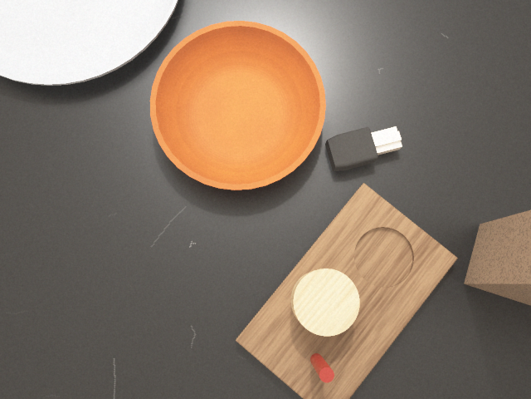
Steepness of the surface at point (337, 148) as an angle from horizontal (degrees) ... 7
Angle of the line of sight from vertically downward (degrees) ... 9
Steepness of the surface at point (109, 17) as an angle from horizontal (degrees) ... 0
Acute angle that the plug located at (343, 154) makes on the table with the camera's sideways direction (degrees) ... 15
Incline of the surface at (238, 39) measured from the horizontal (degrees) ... 52
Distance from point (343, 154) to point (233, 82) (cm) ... 7
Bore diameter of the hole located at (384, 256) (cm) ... 3
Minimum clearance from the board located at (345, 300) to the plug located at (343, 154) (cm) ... 1
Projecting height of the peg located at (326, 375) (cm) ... 5
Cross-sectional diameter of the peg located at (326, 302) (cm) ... 3
